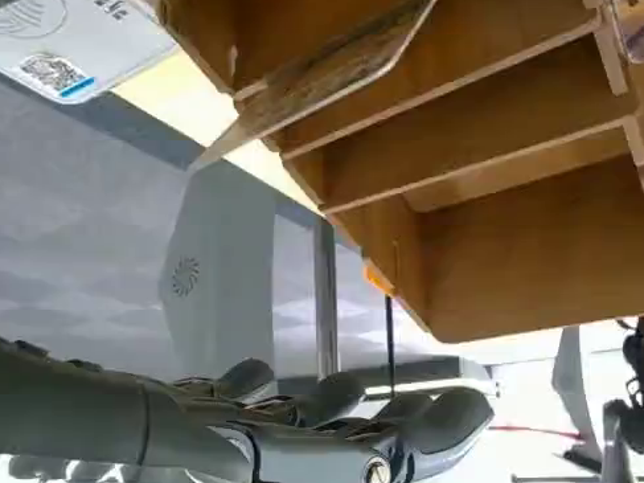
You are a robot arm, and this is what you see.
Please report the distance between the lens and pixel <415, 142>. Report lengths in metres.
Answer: 0.184 metres
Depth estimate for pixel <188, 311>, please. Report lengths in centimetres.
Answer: 126.8 centimetres
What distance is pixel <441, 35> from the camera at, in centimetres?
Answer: 15.8 centimetres
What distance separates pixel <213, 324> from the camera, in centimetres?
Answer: 120.1 centimetres
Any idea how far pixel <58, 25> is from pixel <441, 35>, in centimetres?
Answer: 13.9 centimetres
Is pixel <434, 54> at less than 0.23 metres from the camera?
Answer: yes
